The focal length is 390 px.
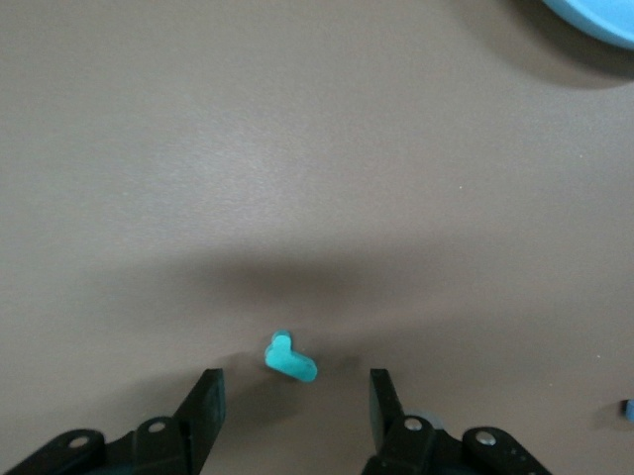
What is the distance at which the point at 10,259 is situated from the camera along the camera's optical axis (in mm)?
163

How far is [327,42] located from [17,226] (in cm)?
16.0

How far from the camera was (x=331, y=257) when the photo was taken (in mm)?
183

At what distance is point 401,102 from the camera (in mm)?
185

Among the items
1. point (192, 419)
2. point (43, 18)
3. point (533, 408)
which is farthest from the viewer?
point (533, 408)

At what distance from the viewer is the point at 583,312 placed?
204mm

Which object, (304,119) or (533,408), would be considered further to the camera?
(533,408)

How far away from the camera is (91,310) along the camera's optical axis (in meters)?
0.168

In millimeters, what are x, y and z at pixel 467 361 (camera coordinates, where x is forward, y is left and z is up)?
(195, -75, -61)

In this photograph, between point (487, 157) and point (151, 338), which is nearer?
point (151, 338)

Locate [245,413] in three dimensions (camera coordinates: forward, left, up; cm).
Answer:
(18.0, 3.5, -8.1)

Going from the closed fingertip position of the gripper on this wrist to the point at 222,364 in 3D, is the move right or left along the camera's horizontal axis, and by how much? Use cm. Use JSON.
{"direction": "left", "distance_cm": 3.5}

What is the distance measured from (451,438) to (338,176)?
0.384 feet

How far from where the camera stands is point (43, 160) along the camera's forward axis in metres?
0.163

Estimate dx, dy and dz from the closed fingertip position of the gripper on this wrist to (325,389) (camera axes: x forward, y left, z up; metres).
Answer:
(0.021, -0.013, -0.009)

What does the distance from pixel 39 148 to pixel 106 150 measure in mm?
27

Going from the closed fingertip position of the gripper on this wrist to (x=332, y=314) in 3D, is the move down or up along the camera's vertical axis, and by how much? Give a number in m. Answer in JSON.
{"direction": "up", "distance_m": 0.028}

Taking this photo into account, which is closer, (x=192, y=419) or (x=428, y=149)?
(x=192, y=419)

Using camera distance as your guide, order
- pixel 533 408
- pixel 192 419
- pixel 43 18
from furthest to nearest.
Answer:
pixel 533 408 → pixel 43 18 → pixel 192 419

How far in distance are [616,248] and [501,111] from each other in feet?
0.325

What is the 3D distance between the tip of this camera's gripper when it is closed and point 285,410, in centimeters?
2.6

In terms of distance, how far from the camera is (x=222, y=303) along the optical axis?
17.6cm

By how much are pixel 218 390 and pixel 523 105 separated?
0.651ft

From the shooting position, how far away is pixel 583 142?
0.201 meters

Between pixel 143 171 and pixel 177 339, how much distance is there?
0.253ft

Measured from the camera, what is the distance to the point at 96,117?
16.6 cm

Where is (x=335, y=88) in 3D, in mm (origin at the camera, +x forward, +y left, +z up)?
(180, -7, 72)
